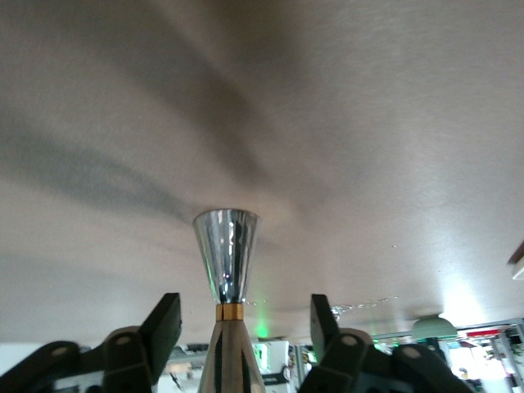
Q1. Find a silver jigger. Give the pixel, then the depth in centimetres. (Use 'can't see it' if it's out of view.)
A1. 228,250, 16.8 centimetres

